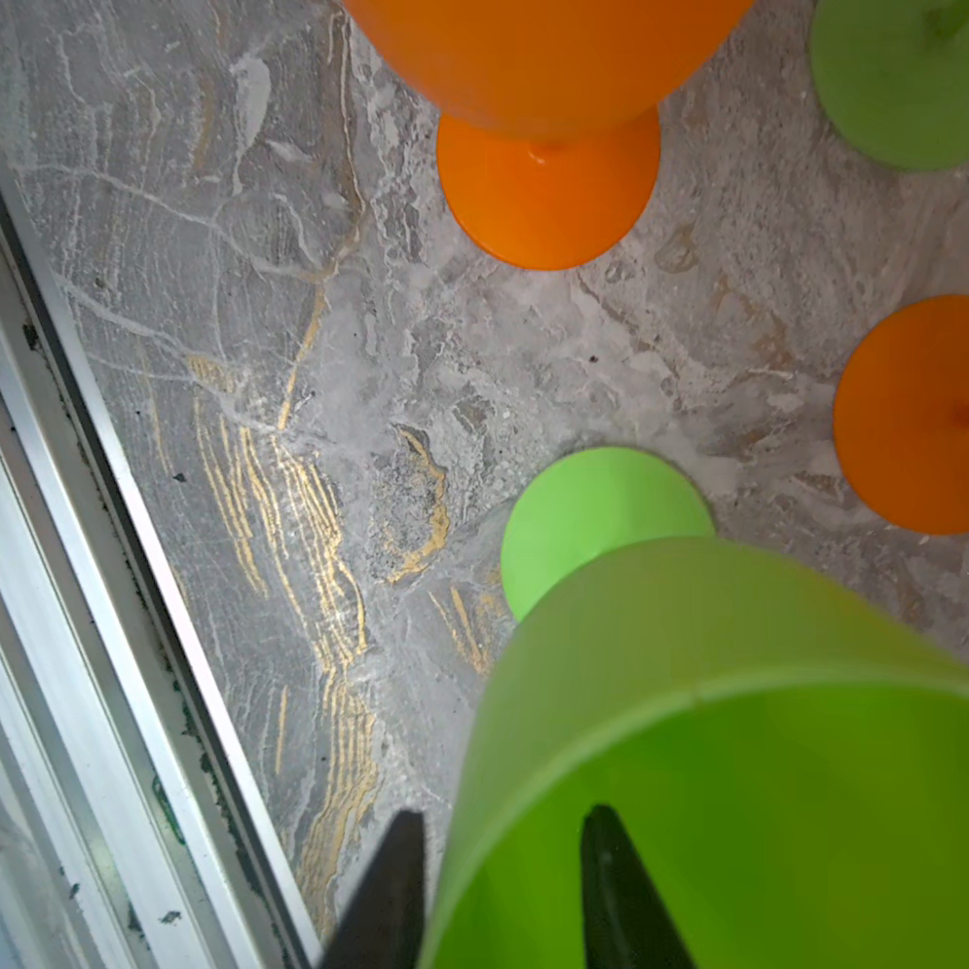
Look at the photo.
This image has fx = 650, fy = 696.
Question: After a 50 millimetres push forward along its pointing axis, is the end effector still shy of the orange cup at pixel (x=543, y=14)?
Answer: No

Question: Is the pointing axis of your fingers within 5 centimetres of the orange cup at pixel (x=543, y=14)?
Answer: No

